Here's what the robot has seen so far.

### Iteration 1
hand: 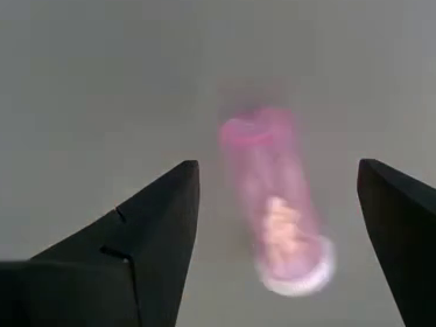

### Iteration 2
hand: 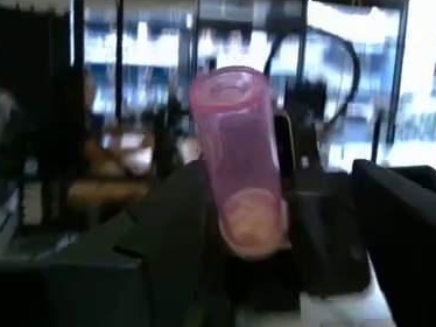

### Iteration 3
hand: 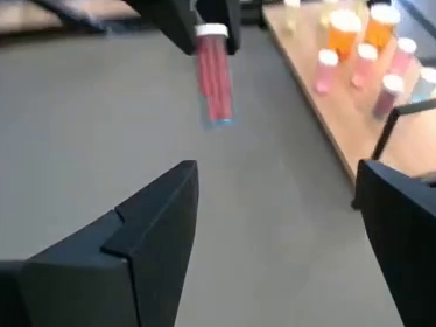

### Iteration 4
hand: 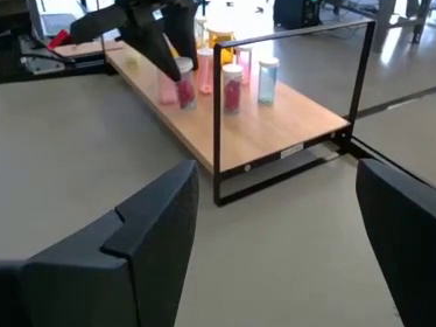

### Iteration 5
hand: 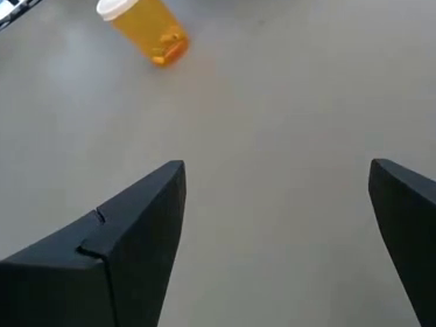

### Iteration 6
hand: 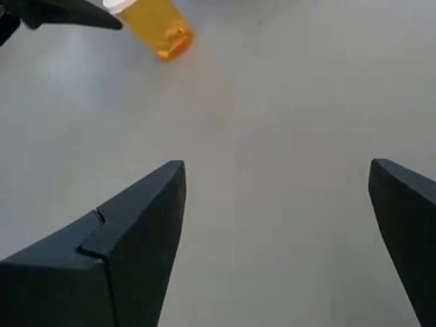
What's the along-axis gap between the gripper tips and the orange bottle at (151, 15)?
0.200 metres
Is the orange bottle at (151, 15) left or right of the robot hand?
left
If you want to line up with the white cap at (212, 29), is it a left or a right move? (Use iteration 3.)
left
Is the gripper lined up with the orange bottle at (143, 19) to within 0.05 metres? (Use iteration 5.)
no
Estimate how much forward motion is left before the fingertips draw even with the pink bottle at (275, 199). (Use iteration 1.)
0.016 metres
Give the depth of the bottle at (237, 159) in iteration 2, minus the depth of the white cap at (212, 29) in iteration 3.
-0.118 metres
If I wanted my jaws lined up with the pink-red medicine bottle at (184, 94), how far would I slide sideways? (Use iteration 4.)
left: 0.097 metres
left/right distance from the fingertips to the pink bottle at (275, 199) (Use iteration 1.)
left: 0.002 metres
